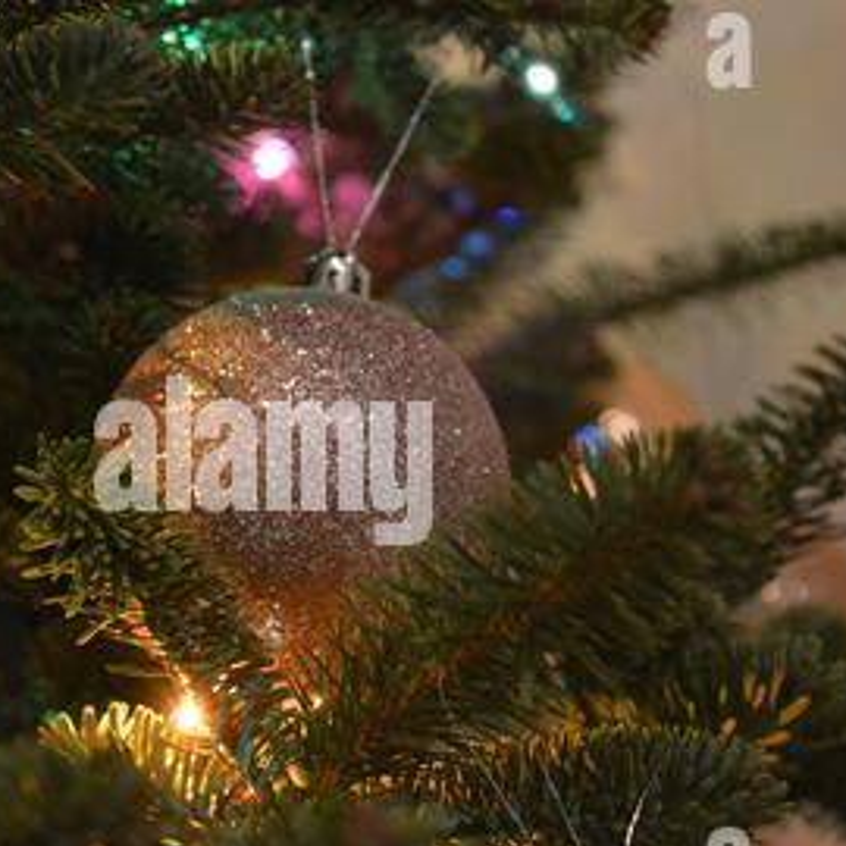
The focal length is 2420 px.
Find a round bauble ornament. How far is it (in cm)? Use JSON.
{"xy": [314, 443], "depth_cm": 40.1}
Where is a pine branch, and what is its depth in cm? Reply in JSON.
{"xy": [537, 606], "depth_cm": 33.5}
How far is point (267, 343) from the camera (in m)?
0.41
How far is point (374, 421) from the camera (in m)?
0.41
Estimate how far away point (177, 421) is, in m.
0.40
